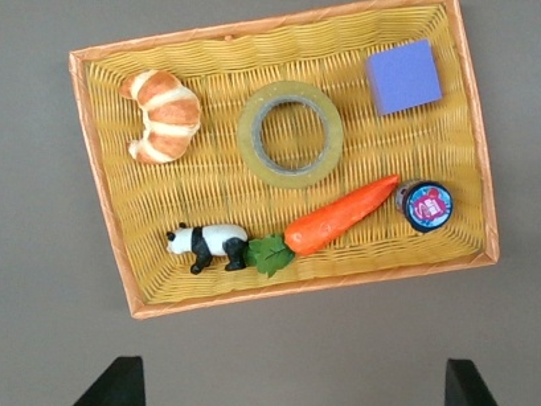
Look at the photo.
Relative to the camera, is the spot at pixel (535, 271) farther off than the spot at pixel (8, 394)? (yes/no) no
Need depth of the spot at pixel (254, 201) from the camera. 59.1 centimetres
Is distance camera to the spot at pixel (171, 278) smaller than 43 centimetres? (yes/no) no
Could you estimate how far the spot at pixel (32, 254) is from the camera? 63.0 centimetres
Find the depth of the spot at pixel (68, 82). 60.0 centimetres
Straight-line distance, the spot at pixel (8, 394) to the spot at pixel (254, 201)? 38.3 centimetres
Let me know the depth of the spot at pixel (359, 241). 57.8 centimetres
